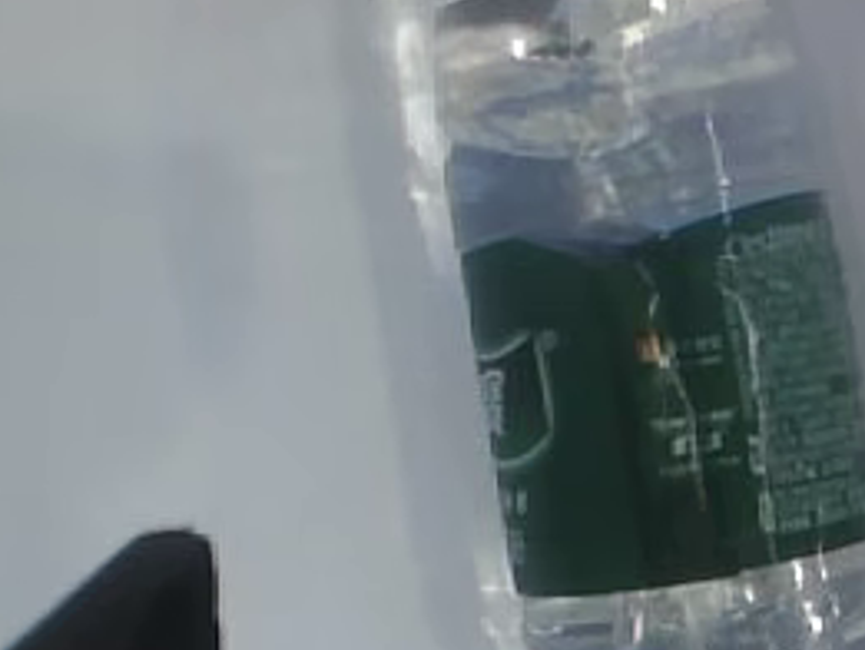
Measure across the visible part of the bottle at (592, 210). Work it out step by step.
Real size ≈ 5.6 cm
Endpoints: (456, 236), (815, 169)
Apparent size = √((815 - 456)² + (236 - 169)²) = 365 px
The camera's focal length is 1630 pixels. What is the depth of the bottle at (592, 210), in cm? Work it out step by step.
Distance = focal length · real size / apparent size = 1630 · 5.6 / 365 = 25.0 cm
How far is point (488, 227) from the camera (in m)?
0.25
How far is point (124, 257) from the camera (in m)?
0.29
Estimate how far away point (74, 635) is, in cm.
10.0
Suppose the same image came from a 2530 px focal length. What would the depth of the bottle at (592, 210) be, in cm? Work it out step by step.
Distance = focal length · real size / apparent size = 2530 · 5.6 / 365 = 38.8 cm
